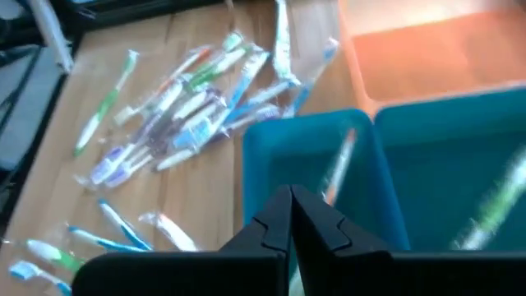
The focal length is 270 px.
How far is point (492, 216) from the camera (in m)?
0.24
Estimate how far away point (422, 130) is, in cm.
27.7
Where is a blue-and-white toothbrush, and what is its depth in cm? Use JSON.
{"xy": [25, 270], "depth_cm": 30.0}
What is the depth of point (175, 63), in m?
0.42
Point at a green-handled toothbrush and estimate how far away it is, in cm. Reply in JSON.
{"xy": [88, 131], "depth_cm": 38.7}
